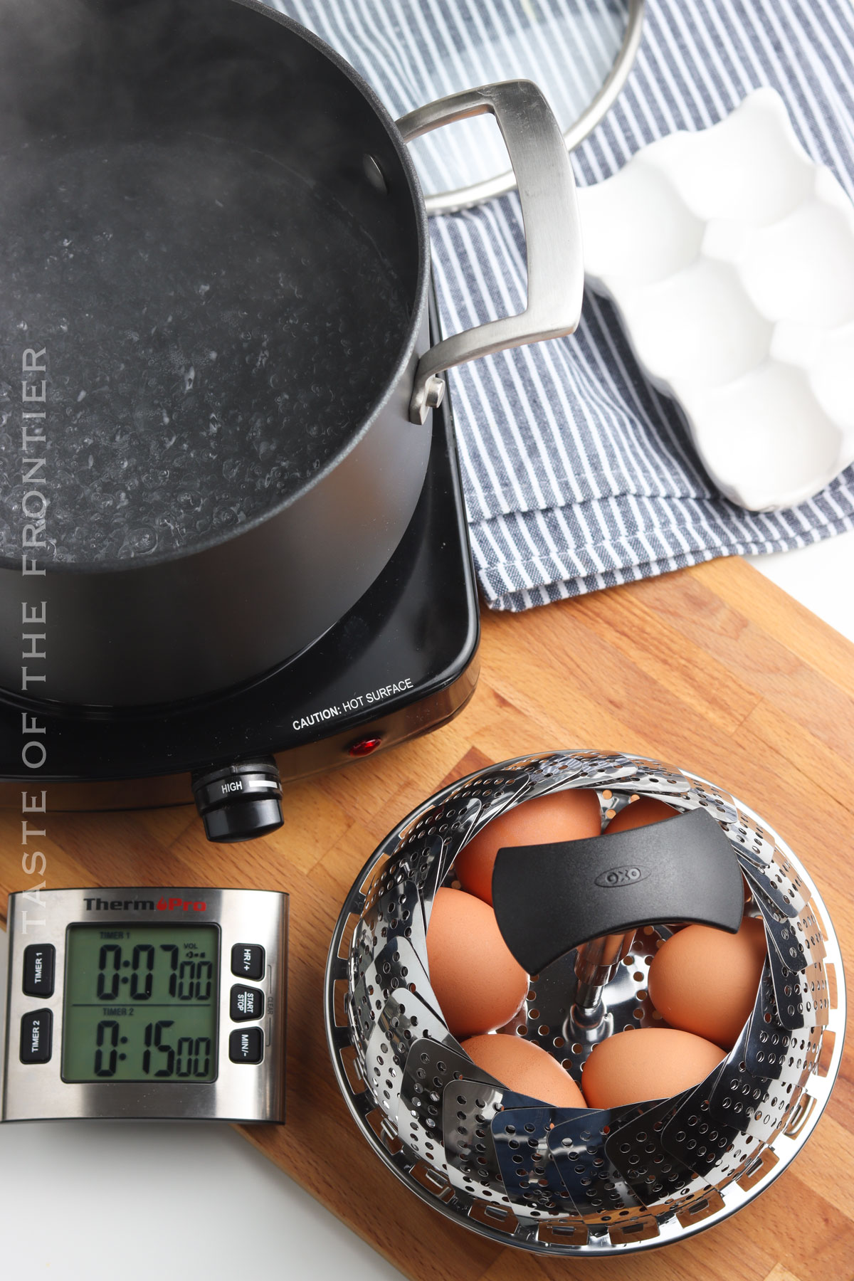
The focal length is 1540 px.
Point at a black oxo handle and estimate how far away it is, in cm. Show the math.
Location: (615, 887)
Endpoints: (494, 907), (738, 864)
Size in the image = √((738 - 494)² + (907 - 864)²) = 248 px
Real size ≈ 7.0 cm
Depth = focal length · real size / size in the image = 1540 · 7.0 / 248 = 43.5 cm
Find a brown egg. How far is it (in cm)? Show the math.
Location: (528, 832)
Endpoints: (456, 871), (596, 795)
Size in the image = √((596 - 456)² + (871 - 795)²) = 159 px
Real size ≈ 5.2 cm
Depth = focal length · real size / size in the image = 1540 · 5.2 / 159 = 50.4 cm
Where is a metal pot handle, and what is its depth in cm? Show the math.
Location: (538, 222)
Endpoints: (423, 422), (528, 81)
Size in the image = √((528 - 423)² + (422 - 81)²) = 357 px
Real size ≈ 10.7 cm
Depth = focal length · real size / size in the image = 1540 · 10.7 / 357 = 46.2 cm
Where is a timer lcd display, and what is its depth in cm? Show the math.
Location: (141, 1003)
Endpoints: (97, 1080), (183, 925)
Size in the image = √((183 - 97)² + (1080 - 925)²) = 177 px
Real size ≈ 6.3 cm
Depth = focal length · real size / size in the image = 1540 · 6.3 / 177 = 54.8 cm
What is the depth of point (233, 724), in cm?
51.2
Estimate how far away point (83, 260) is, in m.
0.518
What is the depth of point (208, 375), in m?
0.499
